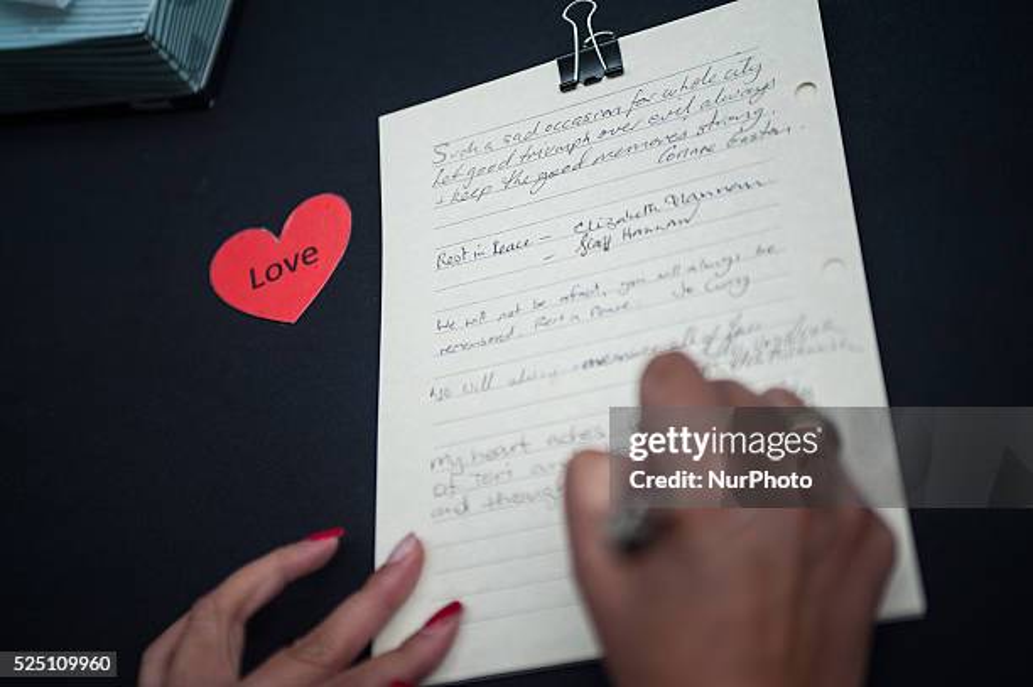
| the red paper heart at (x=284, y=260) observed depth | 37.6 centimetres |
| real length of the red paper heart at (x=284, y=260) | 5.0 centimetres |
